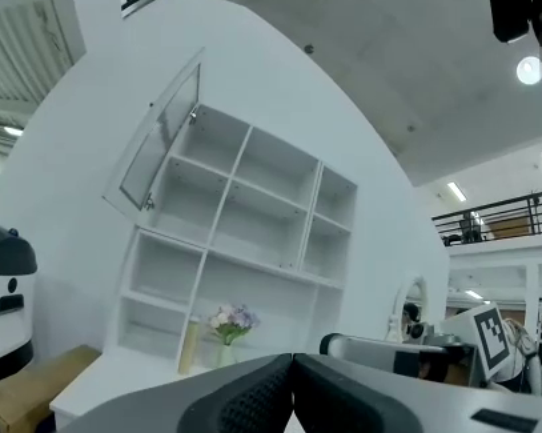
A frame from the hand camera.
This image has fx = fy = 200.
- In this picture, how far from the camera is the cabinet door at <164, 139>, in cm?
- 72.6 cm
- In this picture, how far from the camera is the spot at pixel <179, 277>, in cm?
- 94.8 cm
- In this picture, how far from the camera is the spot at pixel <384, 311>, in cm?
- 135.3 cm
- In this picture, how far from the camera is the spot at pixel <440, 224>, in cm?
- 401.2 cm
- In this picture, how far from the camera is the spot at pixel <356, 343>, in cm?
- 13.6 cm
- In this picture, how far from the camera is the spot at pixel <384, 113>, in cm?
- 437.6 cm
